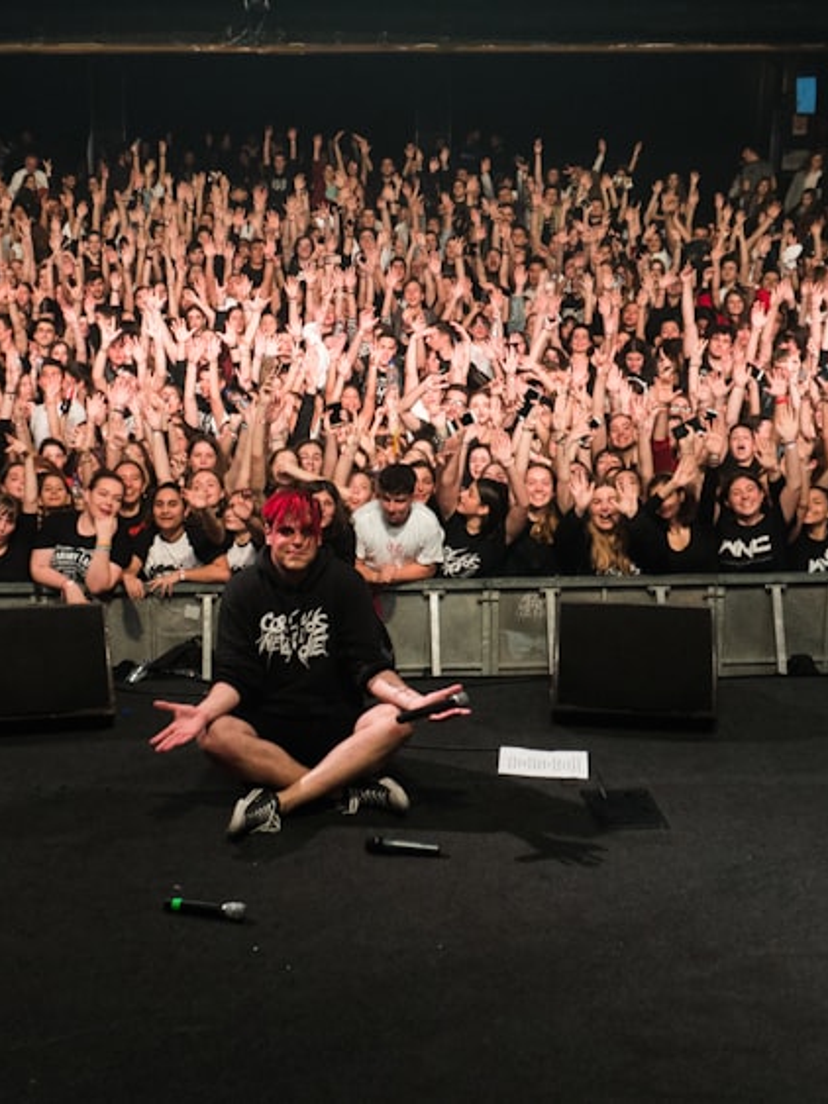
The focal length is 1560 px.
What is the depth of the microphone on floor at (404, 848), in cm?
563.3
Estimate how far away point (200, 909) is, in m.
5.133
